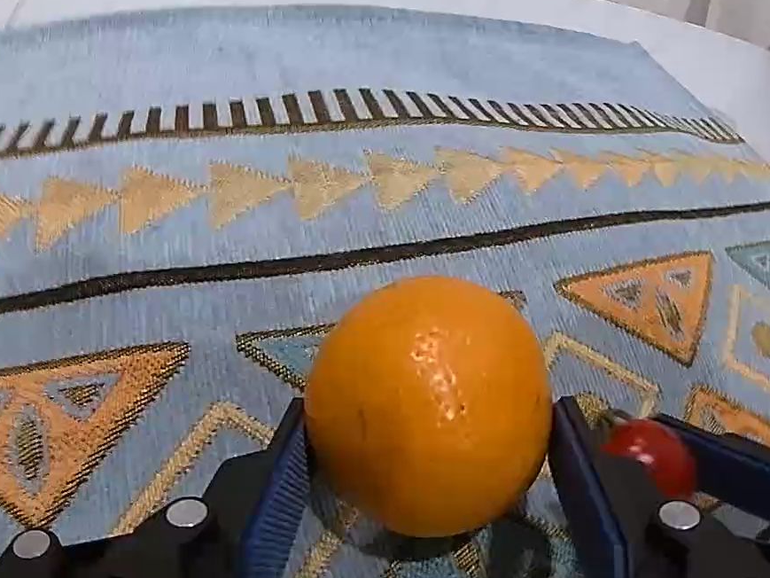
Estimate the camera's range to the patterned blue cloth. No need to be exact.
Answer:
approximately 128 mm
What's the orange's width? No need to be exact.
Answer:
approximately 50 mm
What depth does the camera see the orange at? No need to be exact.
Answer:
approximately 93 mm
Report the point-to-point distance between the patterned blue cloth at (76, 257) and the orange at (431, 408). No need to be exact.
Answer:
approximately 107 mm
